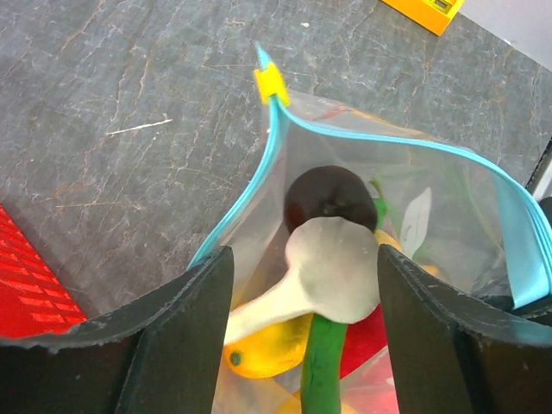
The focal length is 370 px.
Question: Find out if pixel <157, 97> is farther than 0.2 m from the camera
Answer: Yes

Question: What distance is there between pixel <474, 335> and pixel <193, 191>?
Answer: 0.355 m

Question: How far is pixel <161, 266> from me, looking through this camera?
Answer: 0.374 m

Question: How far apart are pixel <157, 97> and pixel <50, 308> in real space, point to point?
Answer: 0.239 m

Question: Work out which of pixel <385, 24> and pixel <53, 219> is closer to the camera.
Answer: Pixel <53, 219>

